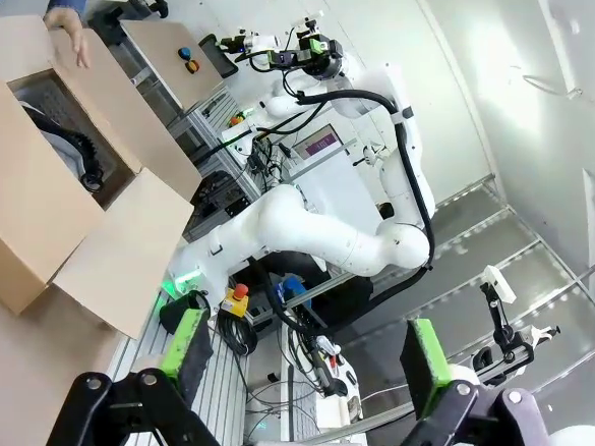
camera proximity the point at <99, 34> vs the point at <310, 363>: point at <310, 363>
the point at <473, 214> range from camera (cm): 335
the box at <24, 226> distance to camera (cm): 34
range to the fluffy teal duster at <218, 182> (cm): Not visible.
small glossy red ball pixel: No small glossy red ball visible.
